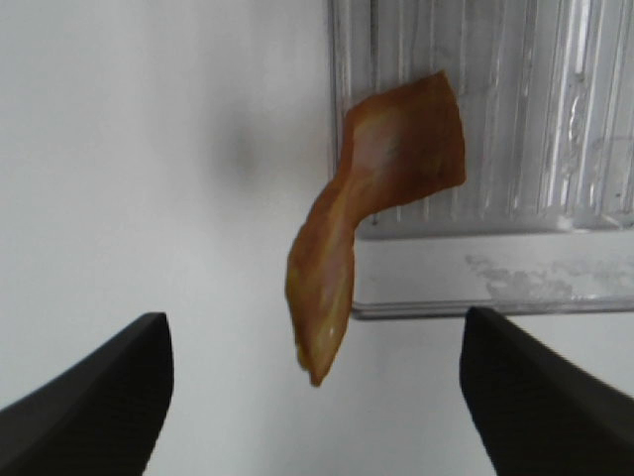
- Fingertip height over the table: 8 cm
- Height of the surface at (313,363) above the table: 9 cm
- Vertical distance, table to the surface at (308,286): 9 cm
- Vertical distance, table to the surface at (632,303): 5 cm
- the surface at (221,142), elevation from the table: 0 cm
